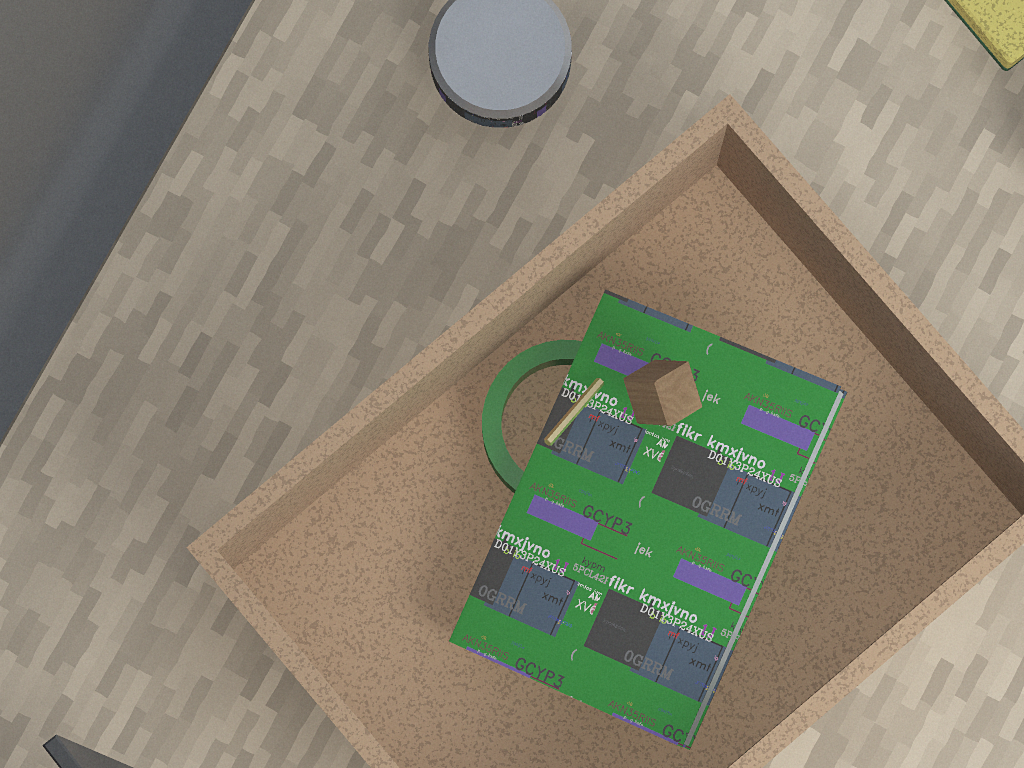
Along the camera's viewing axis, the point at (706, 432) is 2.14 m out.
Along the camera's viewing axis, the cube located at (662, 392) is 2.11 m out.
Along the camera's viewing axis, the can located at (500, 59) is 2.21 m out.
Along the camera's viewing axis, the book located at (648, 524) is 2.14 m out.
